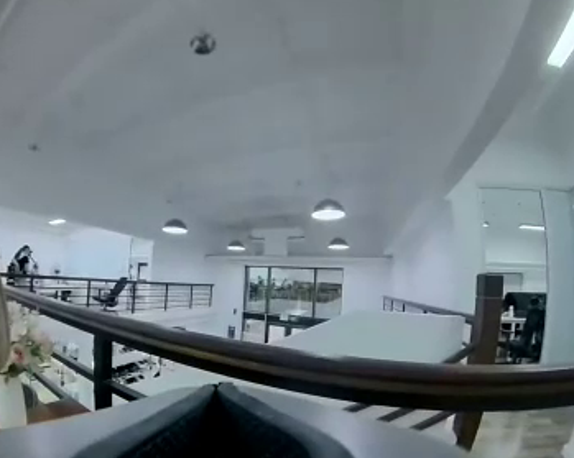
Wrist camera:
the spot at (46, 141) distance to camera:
2.72 metres
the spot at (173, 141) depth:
3.67 metres
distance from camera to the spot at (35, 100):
2.11 metres
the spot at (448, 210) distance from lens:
2.91 metres
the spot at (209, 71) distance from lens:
2.54 metres
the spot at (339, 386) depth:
0.41 metres
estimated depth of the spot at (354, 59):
2.52 metres
